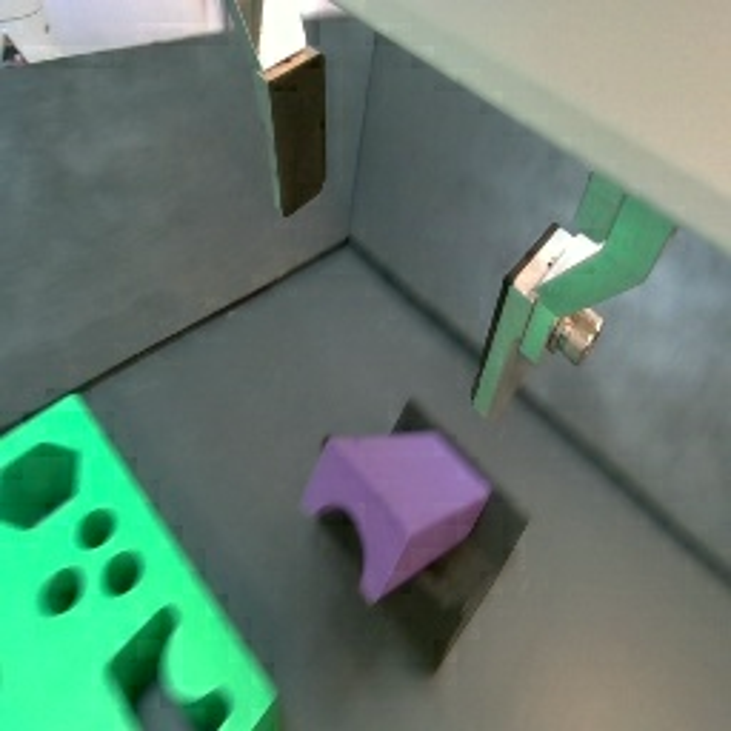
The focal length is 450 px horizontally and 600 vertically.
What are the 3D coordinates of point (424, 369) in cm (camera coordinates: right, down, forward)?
(6.9, 0.1, 46.2)

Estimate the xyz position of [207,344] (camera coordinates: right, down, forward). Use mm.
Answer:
(-151, -18, 448)

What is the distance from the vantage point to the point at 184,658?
9.49 inches

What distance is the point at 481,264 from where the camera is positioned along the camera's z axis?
0.485 metres

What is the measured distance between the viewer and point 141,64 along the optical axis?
0.430m

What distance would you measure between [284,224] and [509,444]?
0.303 m

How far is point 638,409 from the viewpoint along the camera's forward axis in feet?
1.317

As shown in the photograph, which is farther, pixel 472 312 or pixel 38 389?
pixel 472 312

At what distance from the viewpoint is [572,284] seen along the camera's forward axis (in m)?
0.100

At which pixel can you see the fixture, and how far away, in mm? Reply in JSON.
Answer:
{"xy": [472, 583], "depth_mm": 330}

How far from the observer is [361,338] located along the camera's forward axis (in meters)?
0.478

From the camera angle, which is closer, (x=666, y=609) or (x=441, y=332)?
(x=666, y=609)

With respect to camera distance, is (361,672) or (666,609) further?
(666,609)

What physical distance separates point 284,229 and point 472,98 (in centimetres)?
24.8

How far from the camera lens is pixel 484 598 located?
0.326 m

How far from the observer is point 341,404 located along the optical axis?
1.392ft

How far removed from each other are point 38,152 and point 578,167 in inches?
19.97

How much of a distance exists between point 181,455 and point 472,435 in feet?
0.851
